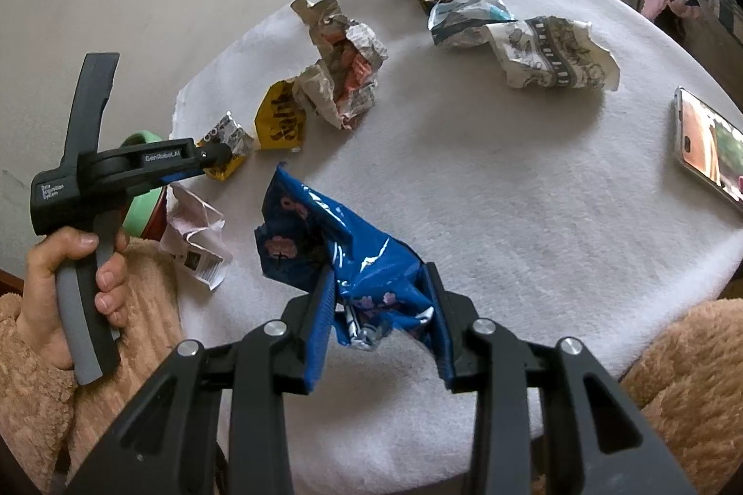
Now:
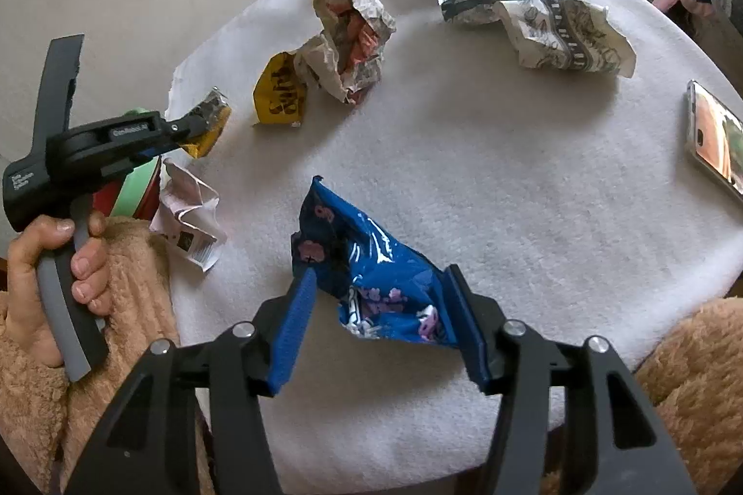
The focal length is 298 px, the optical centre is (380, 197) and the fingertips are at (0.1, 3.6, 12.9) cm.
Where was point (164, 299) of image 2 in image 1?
[172, 316]
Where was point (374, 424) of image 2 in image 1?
[374, 431]
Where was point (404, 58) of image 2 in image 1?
[397, 82]
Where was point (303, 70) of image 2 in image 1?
[301, 98]
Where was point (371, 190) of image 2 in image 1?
[368, 211]
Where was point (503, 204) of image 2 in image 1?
[492, 221]
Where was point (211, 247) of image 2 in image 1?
[218, 267]
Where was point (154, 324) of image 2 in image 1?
[163, 340]
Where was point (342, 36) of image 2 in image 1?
[337, 64]
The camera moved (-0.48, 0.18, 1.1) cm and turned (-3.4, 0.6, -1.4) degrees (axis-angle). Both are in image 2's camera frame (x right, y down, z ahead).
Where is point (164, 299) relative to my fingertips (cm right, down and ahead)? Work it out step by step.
Match in image 1: (172, 316)
Lens distortion: too large to triangulate
Estimated depth ~ 18.5 cm
Right of the camera ~ -17.6 cm
Down from the camera ~ 8.4 cm
Offset = (right, down, depth) - fingertips = (-17.6, 8.4, 18.5) - (0.1, 3.6, 12.9) = (-17.7, 4.8, 5.6) cm
Between the fingers? no
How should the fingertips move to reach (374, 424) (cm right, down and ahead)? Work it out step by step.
Match in image 1: (374, 431)
Lens distortion: too large to triangulate
Estimated depth ~ 12.7 cm
Right of the camera ~ -0.3 cm
Down from the camera ~ 12.4 cm
Offset = (right, down, depth) - fingertips = (-0.3, 12.4, 12.7) - (0.1, 3.6, 12.9) = (-0.4, 8.8, -0.2) cm
Between the fingers? no
